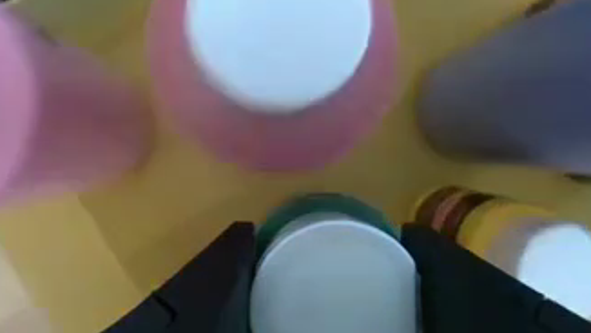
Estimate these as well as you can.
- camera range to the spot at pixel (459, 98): 0.203 metres
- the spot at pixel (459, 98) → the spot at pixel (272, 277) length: 0.134 metres
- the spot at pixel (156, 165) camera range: 0.247 metres
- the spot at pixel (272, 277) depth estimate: 0.090 metres
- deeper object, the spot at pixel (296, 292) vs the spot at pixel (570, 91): the spot at pixel (570, 91)
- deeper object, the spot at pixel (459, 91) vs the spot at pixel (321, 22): the spot at pixel (459, 91)
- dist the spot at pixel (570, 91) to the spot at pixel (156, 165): 0.166 metres
